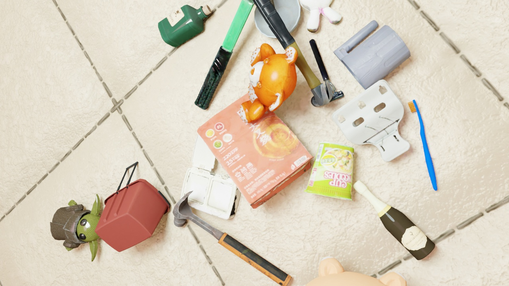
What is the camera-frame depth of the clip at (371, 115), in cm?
73.4
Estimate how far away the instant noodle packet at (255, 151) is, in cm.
78.8
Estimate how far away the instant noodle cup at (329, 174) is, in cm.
74.4
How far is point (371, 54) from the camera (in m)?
0.688
